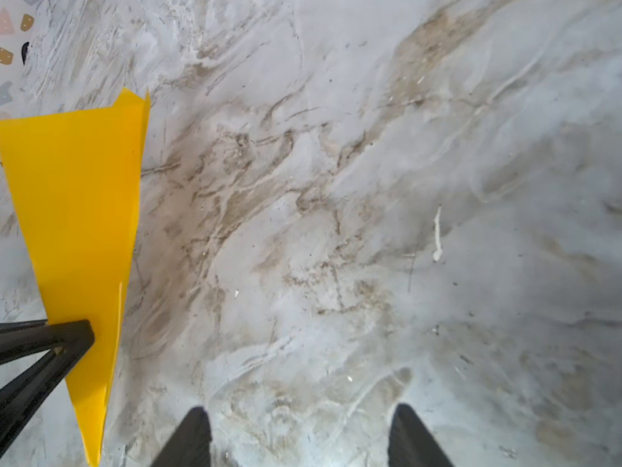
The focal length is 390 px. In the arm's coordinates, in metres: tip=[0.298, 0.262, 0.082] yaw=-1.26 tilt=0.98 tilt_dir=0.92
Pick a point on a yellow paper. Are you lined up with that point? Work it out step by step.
Yellow paper: at (70, 156)
Where the gripper would land, going straight down: (410, 390)
Error right in the picture ~ -0.129 m
Error up in the picture ~ 0.095 m
Picture right, in the arm's axes = (cos(yaw), sin(yaw)) = (cos(-1.26), sin(-1.26)) = (0.306, -0.952)
Picture up, in the arm's axes = (-sin(yaw), cos(yaw)) = (0.952, 0.306)
Move = error right * picture right + error up * picture up = -0.129 * (0.306, -0.952) + 0.095 * (0.952, 0.306) = (0.051, 0.152) m
Goal = tip + move = (0.298, 0.262) + (0.051, 0.152) = (0.349, 0.414) m
Length of the move = sqrt(0.051**2 + 0.152**2) = 0.160 m
Lined up (within 0.02 m)? 0.160 >= 0.02, so no
